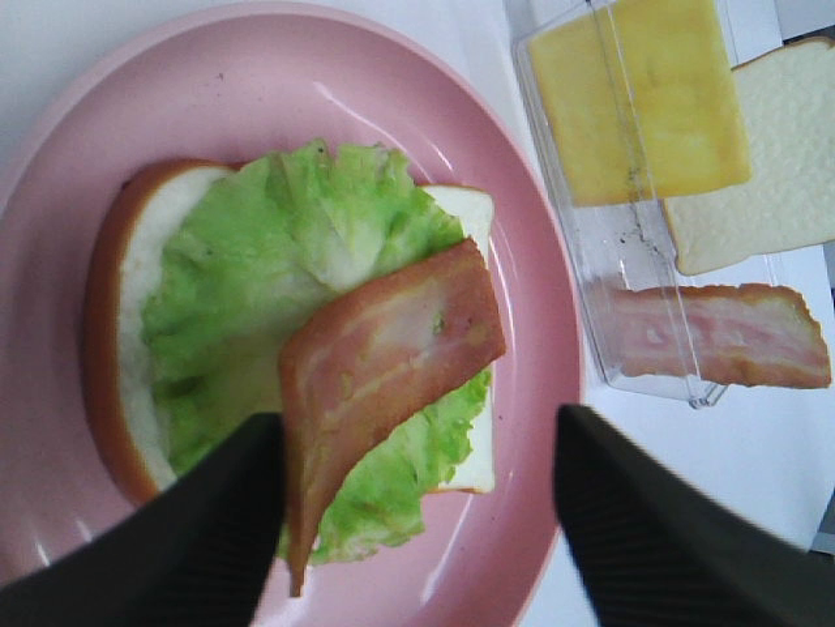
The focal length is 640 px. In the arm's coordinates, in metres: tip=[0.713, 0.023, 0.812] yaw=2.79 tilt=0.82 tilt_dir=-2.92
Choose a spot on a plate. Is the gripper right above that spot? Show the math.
Plate: pixel (239, 81)
Spot straight below the gripper: (309, 428)
Error right in the picture ≈ 0.002 m
Error up in the picture ≈ 0.091 m
Picture right, in the arm's axes = (cos(yaw), sin(yaw)) = (cos(2.79), sin(2.79)) = (-0.939, 0.344)
Picture up, in the arm's axes = (-sin(yaw), cos(yaw)) = (-0.344, -0.939)
Move = error right · picture right + error up · picture up = 0.002 · (-0.939, 0.344) + 0.091 · (-0.344, -0.939) = (-0.033, -0.085) m
New position = tip + move = (0.713, 0.023) + (-0.033, -0.085) = (0.680, -0.062) m
Distance to move = √((-0.033)² + (-0.085)²) = 0.091 m
Lined up (within 0.02 m)? 0.091 ≥ 0.02, so no
